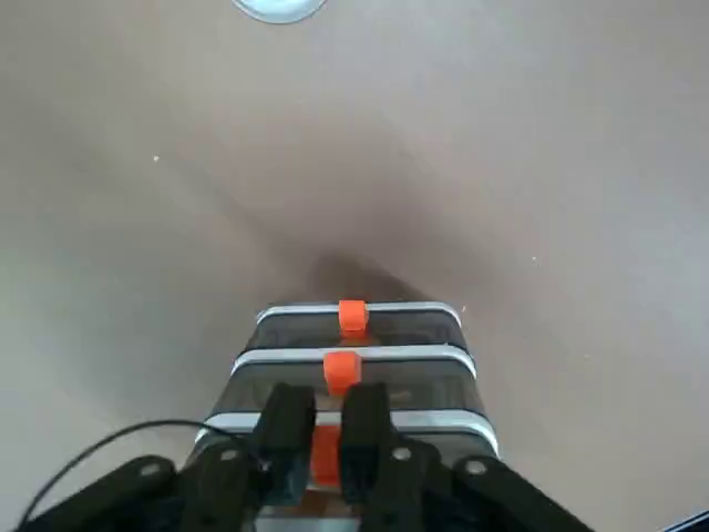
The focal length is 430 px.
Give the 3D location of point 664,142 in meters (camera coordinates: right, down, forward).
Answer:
(0.161, -0.068, 0.224)

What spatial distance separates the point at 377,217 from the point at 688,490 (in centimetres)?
31.5

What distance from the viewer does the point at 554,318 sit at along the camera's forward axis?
0.884ft

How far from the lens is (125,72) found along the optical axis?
0.743 feet

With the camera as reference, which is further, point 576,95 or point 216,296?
point 216,296

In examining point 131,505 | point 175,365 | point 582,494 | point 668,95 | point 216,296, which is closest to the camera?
point 131,505

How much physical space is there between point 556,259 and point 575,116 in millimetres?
81

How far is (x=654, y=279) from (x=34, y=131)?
1.220ft

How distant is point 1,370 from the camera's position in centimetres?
31.4

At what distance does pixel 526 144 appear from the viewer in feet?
0.751

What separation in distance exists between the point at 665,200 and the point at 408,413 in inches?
7.38

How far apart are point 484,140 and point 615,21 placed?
3.09 inches

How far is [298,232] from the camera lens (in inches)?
10.12

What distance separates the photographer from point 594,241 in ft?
0.812

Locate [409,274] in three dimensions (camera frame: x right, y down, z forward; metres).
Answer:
(0.032, 0.002, 0.263)

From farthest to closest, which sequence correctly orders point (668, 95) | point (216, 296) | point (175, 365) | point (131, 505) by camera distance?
point (175, 365)
point (216, 296)
point (668, 95)
point (131, 505)

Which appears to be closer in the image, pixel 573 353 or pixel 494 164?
pixel 494 164

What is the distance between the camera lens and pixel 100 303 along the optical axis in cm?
28.5

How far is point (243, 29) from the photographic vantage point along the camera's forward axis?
8.47 inches

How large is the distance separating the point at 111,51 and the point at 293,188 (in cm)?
11.7

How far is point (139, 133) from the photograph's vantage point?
0.784 ft

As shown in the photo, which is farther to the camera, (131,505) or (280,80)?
(280,80)

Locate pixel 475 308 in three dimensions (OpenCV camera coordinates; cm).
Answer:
(7.4, 2.4, 27.0)
